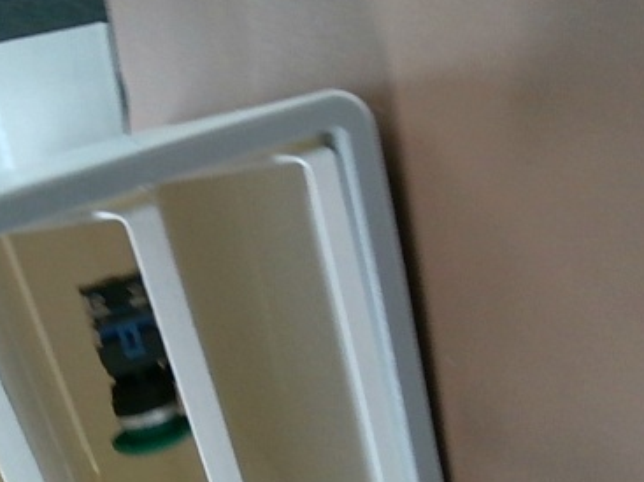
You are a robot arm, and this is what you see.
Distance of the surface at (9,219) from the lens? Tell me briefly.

0.20 m from the camera.

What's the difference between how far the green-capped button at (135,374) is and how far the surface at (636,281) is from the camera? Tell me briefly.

It's 0.12 m deeper.

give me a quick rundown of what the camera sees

A pale tray with dividers sits tilted in view on a plain pinkish-brown surface. One compartment holds a dark switch-like part with a blue piece and a green cap, and the compartment to its right looks empty. There's a whitish object and a dark patch in the top left corner, and the image is a bit blurry.

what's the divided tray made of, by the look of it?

It looks like molded light-colored plastic.

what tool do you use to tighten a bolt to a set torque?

a torque wrench

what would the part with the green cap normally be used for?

It looks like a panel push button, normally pressed by hand to start or signal something on a machine.

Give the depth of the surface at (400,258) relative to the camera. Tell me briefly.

Close to 0.27 m.

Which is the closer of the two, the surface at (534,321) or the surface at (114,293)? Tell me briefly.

The surface at (534,321) sits closer.

